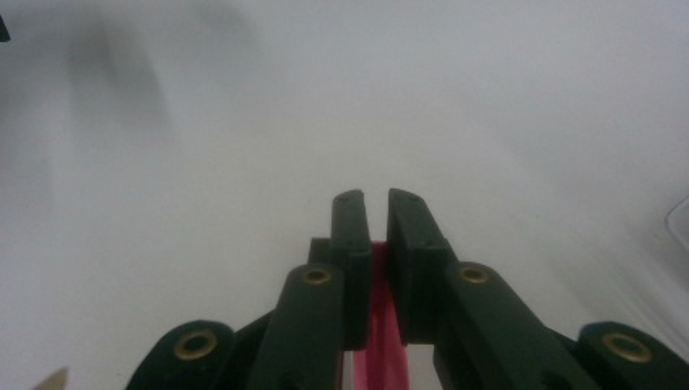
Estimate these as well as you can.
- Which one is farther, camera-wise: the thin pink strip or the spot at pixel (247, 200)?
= spot at pixel (247, 200)
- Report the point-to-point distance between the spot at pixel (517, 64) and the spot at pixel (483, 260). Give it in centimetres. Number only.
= 14.8
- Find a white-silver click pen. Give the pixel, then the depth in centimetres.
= Not in the image
